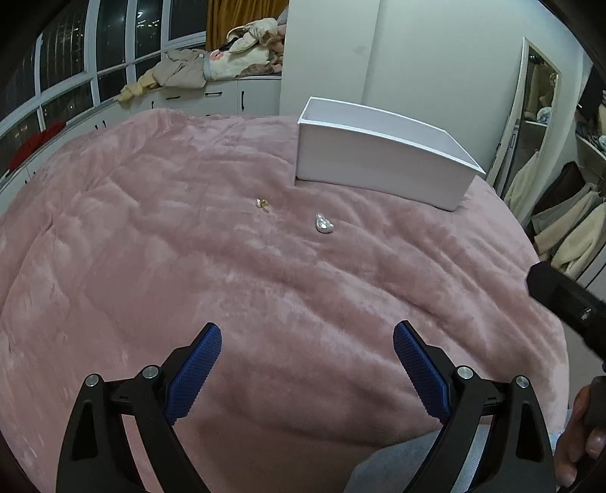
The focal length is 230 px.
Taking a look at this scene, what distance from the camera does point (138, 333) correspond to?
0.167 m

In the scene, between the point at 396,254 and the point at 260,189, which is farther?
the point at 260,189

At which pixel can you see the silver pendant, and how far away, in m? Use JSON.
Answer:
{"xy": [324, 224], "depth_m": 0.281}

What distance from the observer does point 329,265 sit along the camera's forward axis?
247 mm

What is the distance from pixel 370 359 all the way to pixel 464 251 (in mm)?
209

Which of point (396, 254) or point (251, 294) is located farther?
point (396, 254)

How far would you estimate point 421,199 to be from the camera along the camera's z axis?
0.332m

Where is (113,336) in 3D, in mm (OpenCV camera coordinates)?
(-186, 73, 159)

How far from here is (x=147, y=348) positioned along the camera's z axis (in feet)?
0.530

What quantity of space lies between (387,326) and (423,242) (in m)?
0.137

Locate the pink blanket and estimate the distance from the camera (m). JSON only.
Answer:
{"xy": [152, 247], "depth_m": 0.233}

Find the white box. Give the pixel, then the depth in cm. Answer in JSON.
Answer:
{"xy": [379, 167], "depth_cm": 30.1}

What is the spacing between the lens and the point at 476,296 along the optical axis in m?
0.224

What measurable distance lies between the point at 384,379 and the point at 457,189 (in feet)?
1.018

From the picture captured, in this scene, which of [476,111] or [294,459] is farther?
[476,111]

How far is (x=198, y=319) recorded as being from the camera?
0.187 meters

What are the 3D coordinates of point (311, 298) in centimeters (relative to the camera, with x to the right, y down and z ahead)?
(0.6, 3.5, 21.8)

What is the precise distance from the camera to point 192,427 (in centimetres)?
12.9

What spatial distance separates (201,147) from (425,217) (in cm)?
42.8

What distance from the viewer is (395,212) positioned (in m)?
0.306
